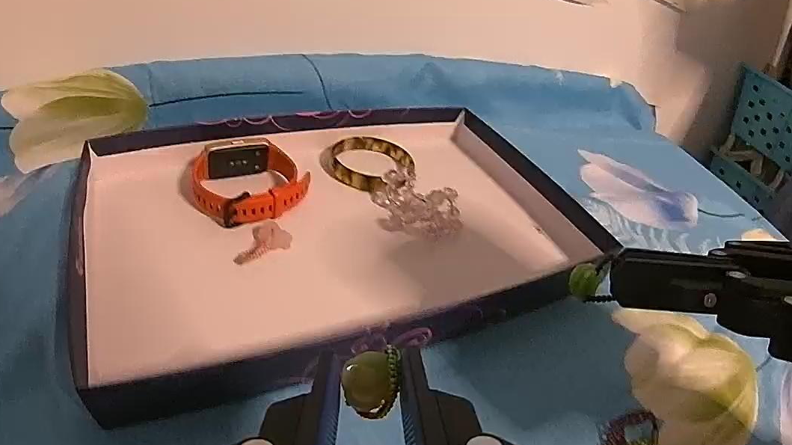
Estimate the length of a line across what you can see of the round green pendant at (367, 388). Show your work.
Physical size ~ 1.7 cm
Endpoints: (361, 353), (372, 413)
Size in the image = sqrt((372 - 361)**2 + (413 - 353)**2) = 61 px
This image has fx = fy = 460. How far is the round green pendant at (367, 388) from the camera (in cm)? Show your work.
Depth = focal length * physical size / size in the image = 460 * 1.7 / 61 = 12.8 cm
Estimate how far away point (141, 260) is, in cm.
22.2
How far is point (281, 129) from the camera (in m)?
0.312
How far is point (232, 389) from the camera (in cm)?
16.9
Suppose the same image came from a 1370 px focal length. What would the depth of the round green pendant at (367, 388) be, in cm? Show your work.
Depth = focal length * physical size / size in the image = 1370 * 1.7 / 61 = 38.2 cm
